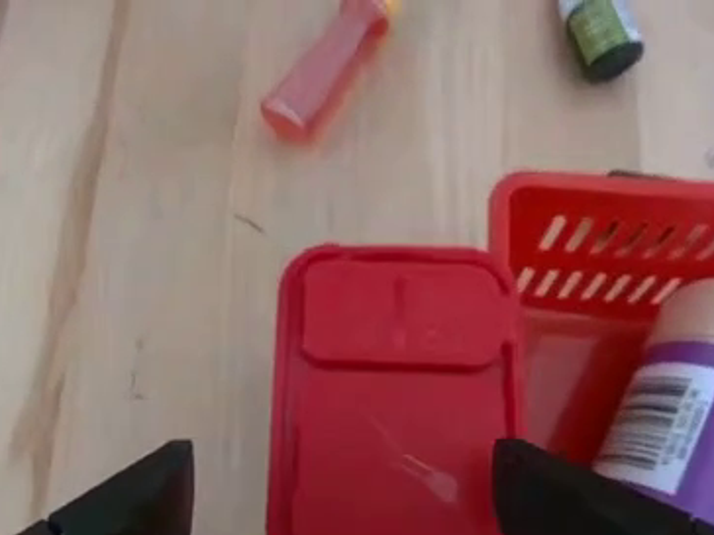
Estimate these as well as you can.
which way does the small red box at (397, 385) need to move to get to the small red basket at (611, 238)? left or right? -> right
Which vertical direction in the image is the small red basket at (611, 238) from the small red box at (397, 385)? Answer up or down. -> up
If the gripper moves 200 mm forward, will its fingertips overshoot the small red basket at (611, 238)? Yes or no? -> yes
